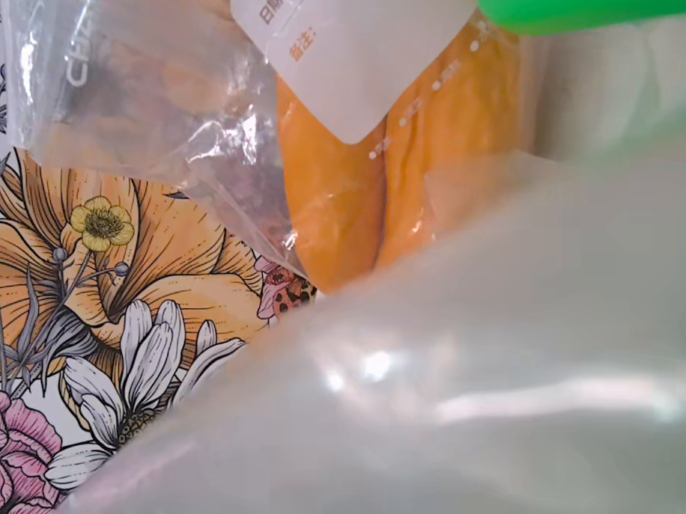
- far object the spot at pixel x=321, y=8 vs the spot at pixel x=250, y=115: The spot at pixel x=250, y=115.
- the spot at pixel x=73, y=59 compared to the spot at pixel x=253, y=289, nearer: The spot at pixel x=73, y=59.
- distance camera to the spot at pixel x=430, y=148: 24.3 centimeters.
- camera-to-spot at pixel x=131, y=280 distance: 56.0 centimeters.
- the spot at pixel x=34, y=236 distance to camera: 53.2 centimeters.
